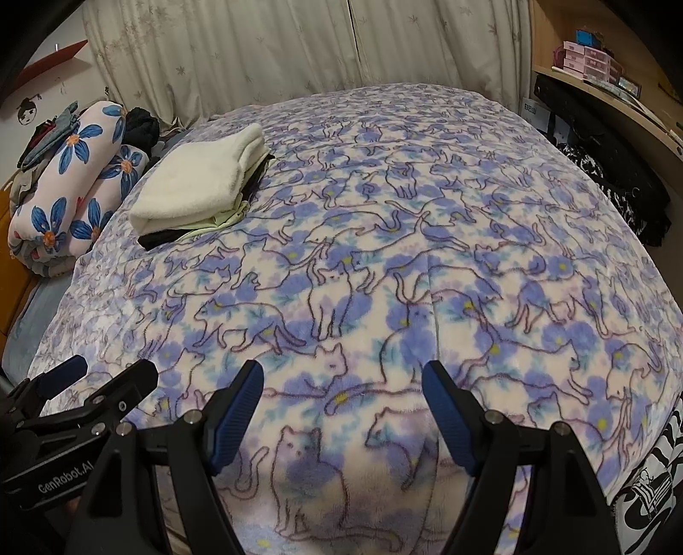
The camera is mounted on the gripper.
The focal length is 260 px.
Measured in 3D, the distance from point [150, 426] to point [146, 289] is 259 mm.
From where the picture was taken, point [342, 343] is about 259 mm away.
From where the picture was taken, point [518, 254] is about 296 mm away.
